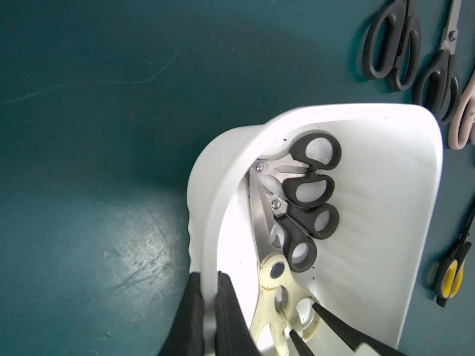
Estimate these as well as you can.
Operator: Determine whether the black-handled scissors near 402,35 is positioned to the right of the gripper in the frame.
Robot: yes
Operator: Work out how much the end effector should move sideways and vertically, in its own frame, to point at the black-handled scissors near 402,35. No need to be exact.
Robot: 0.18 m to the right, 0.11 m up
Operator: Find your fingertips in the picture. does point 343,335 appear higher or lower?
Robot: lower
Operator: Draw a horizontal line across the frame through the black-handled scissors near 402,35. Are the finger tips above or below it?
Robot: below
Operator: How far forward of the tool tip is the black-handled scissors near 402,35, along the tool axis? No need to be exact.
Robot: approx. 0.16 m
